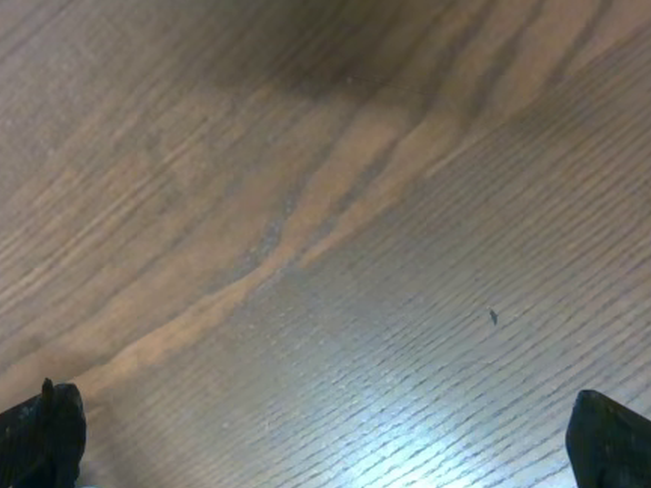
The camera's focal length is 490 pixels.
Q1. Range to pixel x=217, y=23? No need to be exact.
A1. 0.25 meters

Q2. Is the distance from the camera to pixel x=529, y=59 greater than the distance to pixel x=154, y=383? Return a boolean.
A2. false

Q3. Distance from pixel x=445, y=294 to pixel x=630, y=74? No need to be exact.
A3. 0.13 meters

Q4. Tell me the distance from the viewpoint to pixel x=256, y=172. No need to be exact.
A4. 0.25 meters

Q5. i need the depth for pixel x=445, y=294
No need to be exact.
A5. 0.23 meters

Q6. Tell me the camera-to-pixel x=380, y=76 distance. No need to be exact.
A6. 0.24 meters

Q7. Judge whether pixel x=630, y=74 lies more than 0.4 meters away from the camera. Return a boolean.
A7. false

